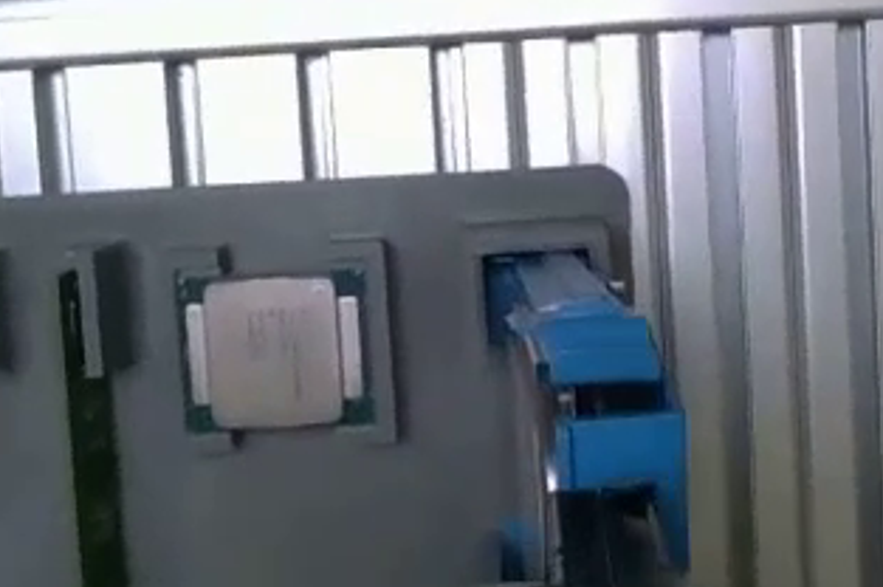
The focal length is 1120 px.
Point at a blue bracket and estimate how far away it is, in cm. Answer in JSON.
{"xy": [619, 438], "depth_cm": 17.4}
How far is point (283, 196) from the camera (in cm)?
32.7
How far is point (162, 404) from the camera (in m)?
0.327
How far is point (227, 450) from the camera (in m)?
0.324
